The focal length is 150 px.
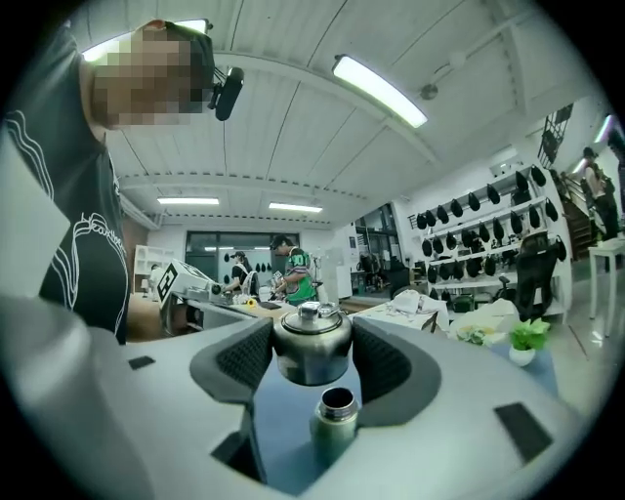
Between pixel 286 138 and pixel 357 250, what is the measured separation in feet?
14.418

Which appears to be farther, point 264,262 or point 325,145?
point 264,262

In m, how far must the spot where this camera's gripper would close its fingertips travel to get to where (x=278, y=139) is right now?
2.246

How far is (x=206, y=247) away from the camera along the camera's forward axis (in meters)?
3.711

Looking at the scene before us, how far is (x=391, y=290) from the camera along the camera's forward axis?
261.9cm

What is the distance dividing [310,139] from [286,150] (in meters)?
0.389

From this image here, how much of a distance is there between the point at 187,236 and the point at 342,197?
4369 millimetres

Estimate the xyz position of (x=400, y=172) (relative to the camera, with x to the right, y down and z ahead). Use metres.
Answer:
(1.790, -1.515, 2.509)

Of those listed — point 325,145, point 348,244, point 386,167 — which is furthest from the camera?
point 348,244

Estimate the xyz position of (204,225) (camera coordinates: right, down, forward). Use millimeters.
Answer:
(-3047, -635, 3606)

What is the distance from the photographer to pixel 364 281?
5.145 metres

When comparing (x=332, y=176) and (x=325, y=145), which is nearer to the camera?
(x=325, y=145)

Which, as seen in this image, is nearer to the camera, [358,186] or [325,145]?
[325,145]

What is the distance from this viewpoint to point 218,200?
2340 millimetres

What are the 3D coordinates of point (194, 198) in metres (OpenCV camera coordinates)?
(-2.060, -0.858, 2.112)

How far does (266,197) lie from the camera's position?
10.353 ft

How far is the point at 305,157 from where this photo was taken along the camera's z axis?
209.9 centimetres

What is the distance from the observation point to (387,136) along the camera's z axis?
66.47 inches

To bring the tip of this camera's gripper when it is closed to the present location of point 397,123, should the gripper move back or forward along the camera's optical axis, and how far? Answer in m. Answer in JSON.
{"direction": "forward", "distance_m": 1.233}

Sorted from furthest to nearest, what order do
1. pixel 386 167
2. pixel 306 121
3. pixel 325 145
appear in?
1. pixel 386 167
2. pixel 325 145
3. pixel 306 121

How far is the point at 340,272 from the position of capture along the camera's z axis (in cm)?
453.5

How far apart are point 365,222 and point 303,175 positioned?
3600 millimetres

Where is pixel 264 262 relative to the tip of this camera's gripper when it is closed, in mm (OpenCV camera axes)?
(-1465, 401, 4276)

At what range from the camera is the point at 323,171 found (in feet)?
8.103

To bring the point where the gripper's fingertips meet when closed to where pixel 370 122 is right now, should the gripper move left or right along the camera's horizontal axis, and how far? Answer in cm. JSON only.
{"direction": "right", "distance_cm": 76.8}

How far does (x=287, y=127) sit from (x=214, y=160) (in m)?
1.242

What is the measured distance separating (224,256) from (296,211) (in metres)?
2.473
